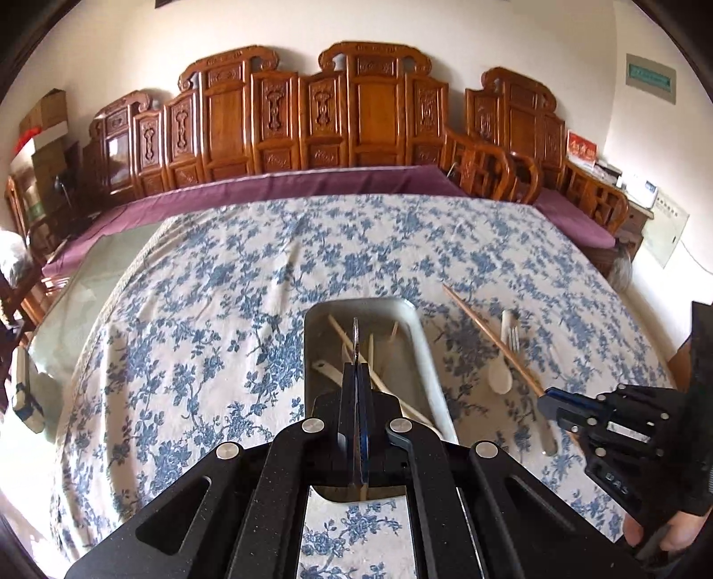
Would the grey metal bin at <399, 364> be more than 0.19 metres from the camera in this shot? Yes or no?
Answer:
yes
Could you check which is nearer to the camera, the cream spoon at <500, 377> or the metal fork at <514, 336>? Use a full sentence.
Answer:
The cream spoon at <500, 377> and the metal fork at <514, 336> differ in depth, and the closer of them is the cream spoon.
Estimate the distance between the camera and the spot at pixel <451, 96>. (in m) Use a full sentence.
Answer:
Relative to the camera, the spot at pixel <451, 96> sits at a depth of 1.017 metres.
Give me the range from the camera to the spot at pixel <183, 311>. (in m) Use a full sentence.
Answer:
The depth at the spot at pixel <183, 311> is 0.359 metres.
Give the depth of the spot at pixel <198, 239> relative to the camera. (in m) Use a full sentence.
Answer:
From the lens, the spot at pixel <198, 239> is about 0.505 metres away.
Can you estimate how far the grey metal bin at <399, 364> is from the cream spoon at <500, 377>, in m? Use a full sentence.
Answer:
From the cream spoon at <500, 377> to the grey metal bin at <399, 364> it is 0.127 metres.
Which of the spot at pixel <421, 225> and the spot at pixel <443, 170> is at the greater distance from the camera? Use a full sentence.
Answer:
Checking the spot at pixel <421, 225> against the spot at pixel <443, 170>, the farther from the camera turns out to be the spot at pixel <443, 170>.
